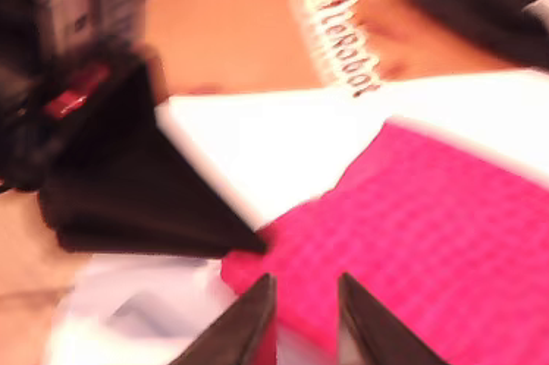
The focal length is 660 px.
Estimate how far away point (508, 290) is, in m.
0.258
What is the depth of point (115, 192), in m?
0.229
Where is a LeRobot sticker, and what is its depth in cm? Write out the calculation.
Location: (323, 5)
Endpoints: (308, 48), (362, 28)
Span in pixels = √((362 - 308)² + (48 - 28)²) = 58 px
Physical span ≈ 4.3 cm
Depth = focal length × physical span / span in pixels = 660 × 4.3 / 58 = 48.9 cm
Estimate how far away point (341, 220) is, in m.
0.283
